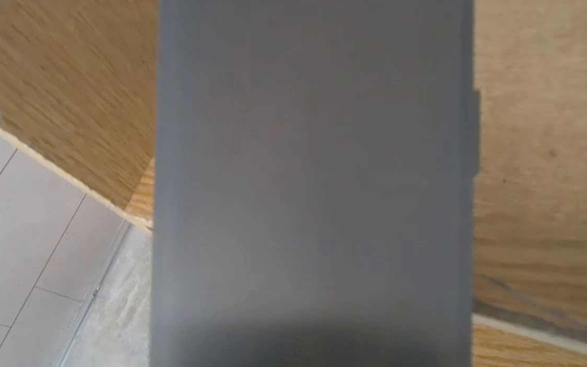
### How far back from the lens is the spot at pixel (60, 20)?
14 cm

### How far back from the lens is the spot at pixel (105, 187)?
16 cm

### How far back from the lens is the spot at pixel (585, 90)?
12 cm

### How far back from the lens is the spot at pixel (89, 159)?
16 cm

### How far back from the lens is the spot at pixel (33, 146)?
14 cm

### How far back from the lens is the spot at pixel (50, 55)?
14 cm

